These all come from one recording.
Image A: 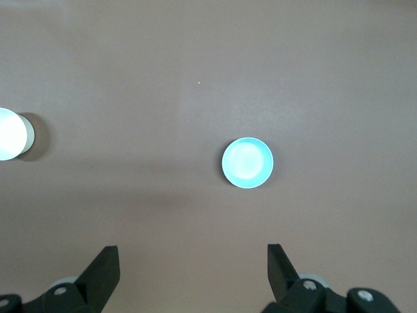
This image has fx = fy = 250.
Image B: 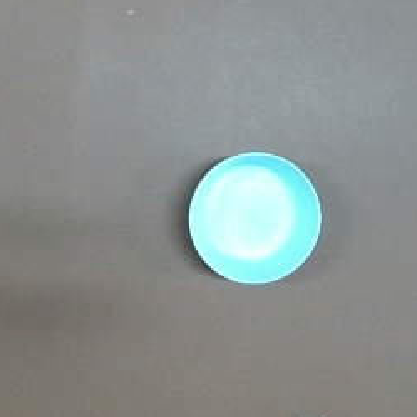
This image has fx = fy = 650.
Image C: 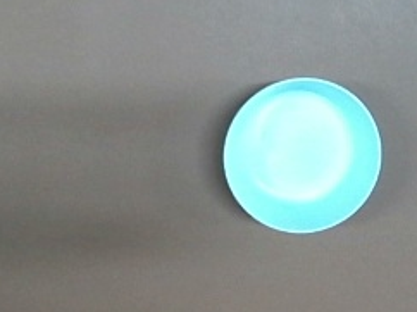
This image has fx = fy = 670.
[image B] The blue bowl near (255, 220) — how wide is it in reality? around 12.3 centimeters
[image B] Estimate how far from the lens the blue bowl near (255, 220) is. around 61.9 centimeters
